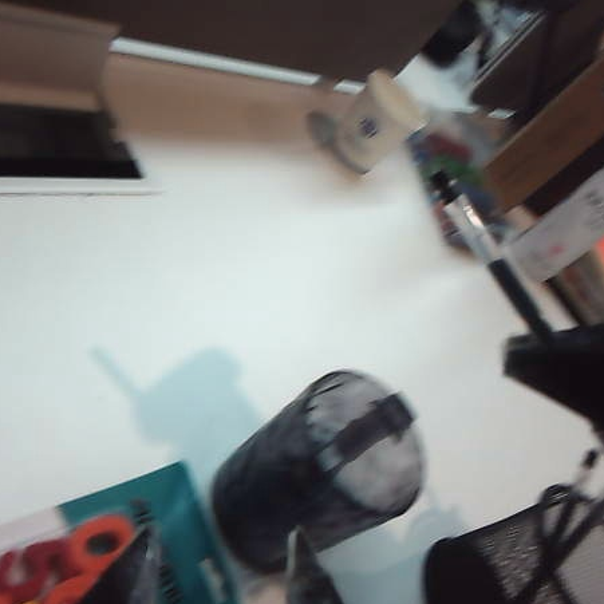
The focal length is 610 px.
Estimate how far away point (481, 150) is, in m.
0.922
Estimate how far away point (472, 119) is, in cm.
97.5
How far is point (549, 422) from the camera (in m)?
0.608
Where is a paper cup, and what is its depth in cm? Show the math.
Location: (383, 115)
Endpoints: (340, 156), (405, 91)
Apparent span = √((405 - 340)² + (156 - 91)²) = 92 px
Real span ≈ 9.3 cm
Depth = focal length × real span / apparent span = 610 × 9.3 / 92 = 61.7 cm
